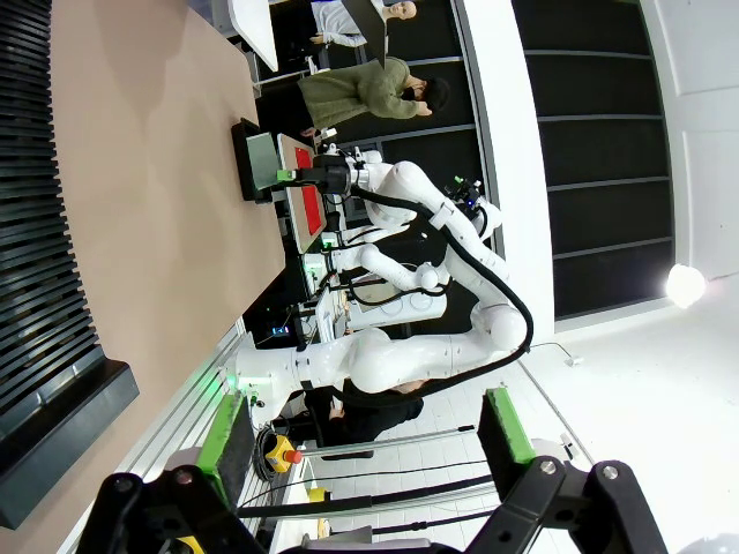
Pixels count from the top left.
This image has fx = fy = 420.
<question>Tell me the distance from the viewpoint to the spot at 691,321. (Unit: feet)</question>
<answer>14.5 ft</answer>
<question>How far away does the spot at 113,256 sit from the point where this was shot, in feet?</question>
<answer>1.2 ft</answer>
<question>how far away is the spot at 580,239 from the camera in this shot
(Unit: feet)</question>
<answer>16.1 ft</answer>
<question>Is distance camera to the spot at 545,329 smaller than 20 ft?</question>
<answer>yes</answer>
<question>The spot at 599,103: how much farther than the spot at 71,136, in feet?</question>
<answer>13.5 ft</answer>
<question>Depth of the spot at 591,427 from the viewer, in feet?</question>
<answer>10.9 ft</answer>
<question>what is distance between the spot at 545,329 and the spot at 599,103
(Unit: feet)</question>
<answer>9.9 ft</answer>
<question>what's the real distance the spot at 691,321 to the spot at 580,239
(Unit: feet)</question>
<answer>6.5 ft</answer>
